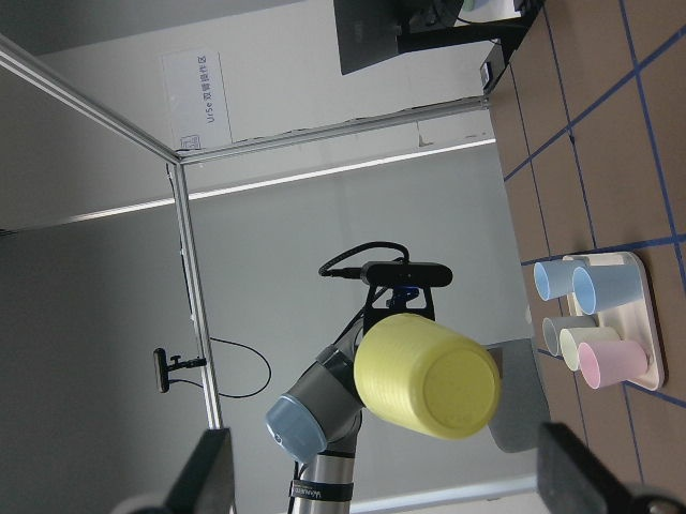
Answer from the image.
[request] Q: distance between point (440, 157) and point (476, 152), in m? Digits only.
[reply] 0.19
[request] Point (457, 110) to point (475, 257), how far, in m? Digits only.
[reply] 1.33
[request] What distance is point (478, 39) from the camera at, in m? Digits only.
[reply] 1.15
[request] Where along the depth axis is point (457, 110), counting from the camera, in m? Digits only.
[reply] 1.42
[request] Distance from point (478, 39) to point (33, 477), in m? Digits only.
[reply] 3.04
